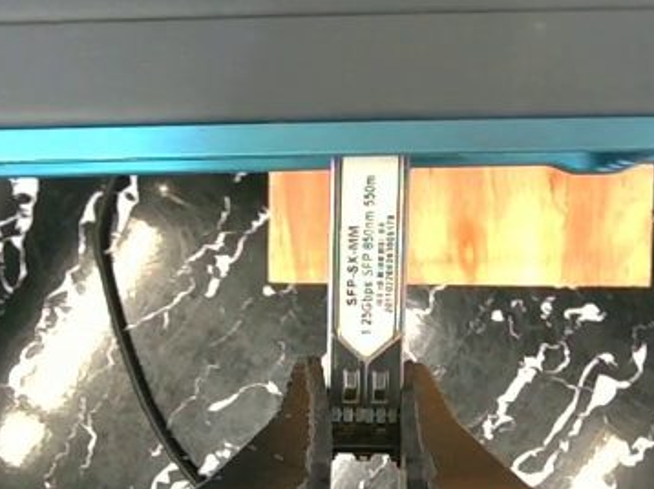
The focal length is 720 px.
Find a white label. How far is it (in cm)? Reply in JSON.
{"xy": [368, 278], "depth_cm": 12.7}
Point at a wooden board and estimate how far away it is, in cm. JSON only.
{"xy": [490, 227], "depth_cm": 41.2}
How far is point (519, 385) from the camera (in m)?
0.432
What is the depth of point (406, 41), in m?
0.104
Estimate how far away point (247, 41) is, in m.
0.104
